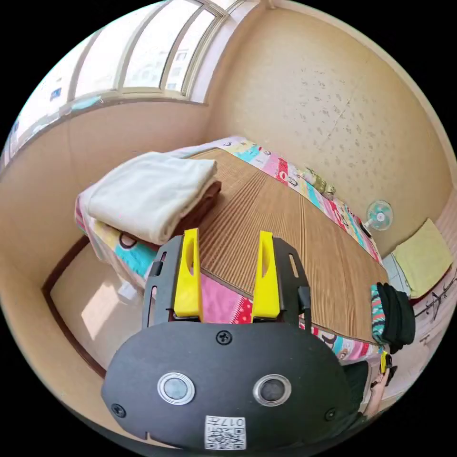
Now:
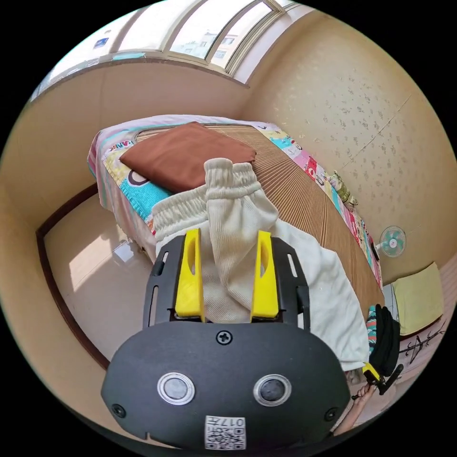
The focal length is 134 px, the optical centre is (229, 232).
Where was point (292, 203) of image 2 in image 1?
[267, 219]
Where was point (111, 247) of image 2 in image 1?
[115, 291]
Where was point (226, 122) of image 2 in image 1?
[191, 152]
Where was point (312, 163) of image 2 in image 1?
[282, 165]
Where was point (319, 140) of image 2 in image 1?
[285, 140]
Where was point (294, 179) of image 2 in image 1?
[267, 191]
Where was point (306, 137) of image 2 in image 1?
[271, 140]
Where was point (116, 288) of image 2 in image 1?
[129, 329]
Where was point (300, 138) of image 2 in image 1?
[266, 143]
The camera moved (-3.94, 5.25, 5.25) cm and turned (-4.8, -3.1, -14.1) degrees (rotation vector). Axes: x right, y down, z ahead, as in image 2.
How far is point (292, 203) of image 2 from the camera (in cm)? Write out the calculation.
Match in image 1: (267, 219)
Lens distortion: too large to triangulate
Estimated depth ≈ 46.8 cm
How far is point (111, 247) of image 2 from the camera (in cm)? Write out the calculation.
Match in image 1: (115, 291)
Lens distortion: too large to triangulate
Estimated depth ≈ 66.3 cm
